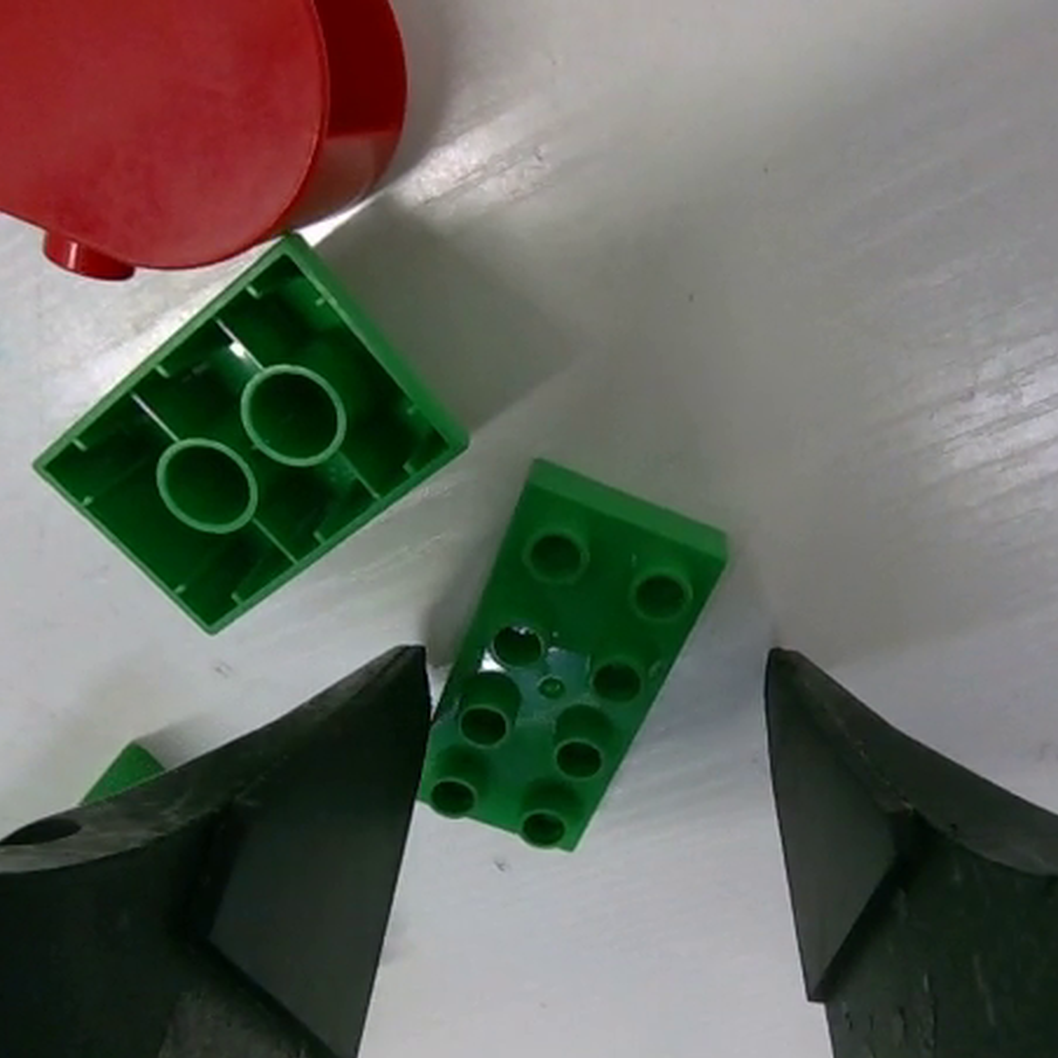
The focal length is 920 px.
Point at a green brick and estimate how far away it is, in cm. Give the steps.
Pixel: (277, 422)
Endpoints: (164, 347), (337, 541)
Size in the image = √((337 - 164)² + (541 - 347)²) = 260 px
Real size ≈ 3.1 cm
Depth = focal length · real size / size in the image = 920 · 3.1 / 260 = 11.0 cm
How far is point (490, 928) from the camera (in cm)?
18.1
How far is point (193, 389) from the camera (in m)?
0.117
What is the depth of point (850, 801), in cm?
9.1
